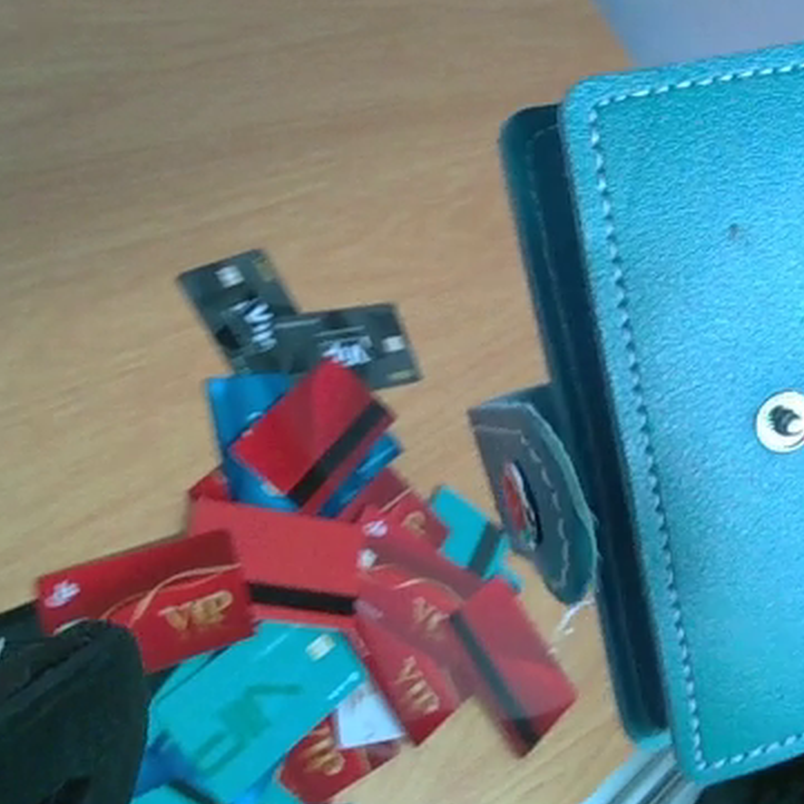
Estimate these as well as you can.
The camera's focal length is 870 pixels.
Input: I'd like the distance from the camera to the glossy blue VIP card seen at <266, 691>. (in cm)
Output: 40.4 centimeters
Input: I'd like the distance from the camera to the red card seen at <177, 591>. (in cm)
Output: 40.2 centimeters
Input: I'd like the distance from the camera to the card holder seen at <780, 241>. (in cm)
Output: 12.3 centimeters
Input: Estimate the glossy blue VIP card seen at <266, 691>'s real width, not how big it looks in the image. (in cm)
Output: 5.4 centimeters
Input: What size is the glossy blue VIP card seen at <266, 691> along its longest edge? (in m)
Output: 0.086 meters
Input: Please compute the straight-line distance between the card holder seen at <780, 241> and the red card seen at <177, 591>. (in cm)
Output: 36.0 centimeters
